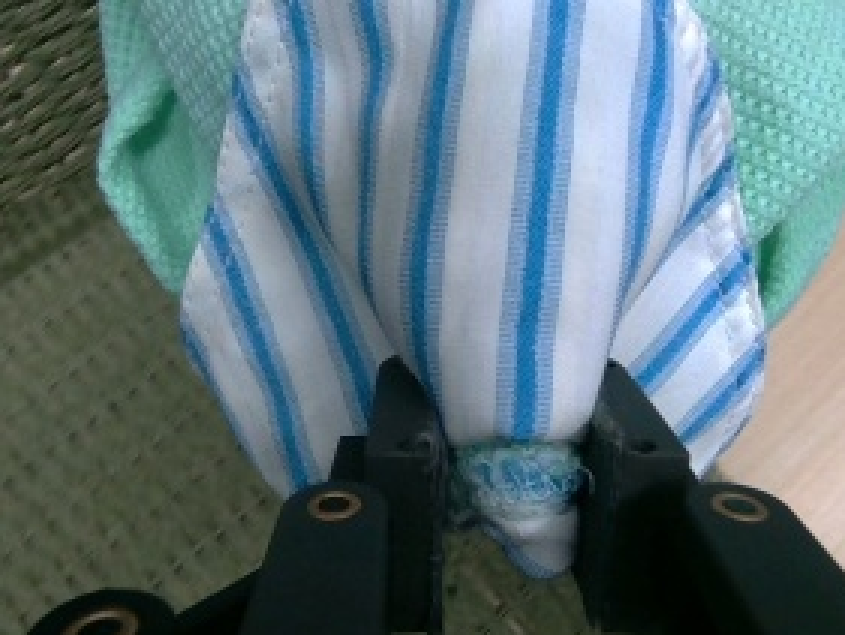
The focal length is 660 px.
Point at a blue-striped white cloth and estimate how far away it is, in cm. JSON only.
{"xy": [476, 218], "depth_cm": 7.7}
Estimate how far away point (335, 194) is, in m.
0.087
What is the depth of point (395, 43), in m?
0.078
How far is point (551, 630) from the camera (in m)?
0.263
